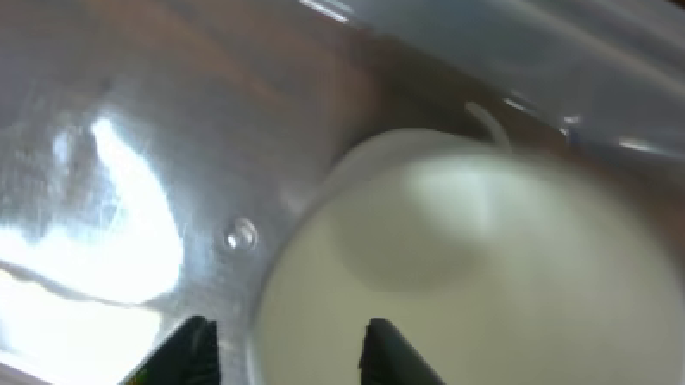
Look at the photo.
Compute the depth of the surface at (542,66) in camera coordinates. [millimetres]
around 183 millimetres

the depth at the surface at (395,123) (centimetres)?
around 18.3 centimetres

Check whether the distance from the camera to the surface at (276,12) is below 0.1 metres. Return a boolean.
false

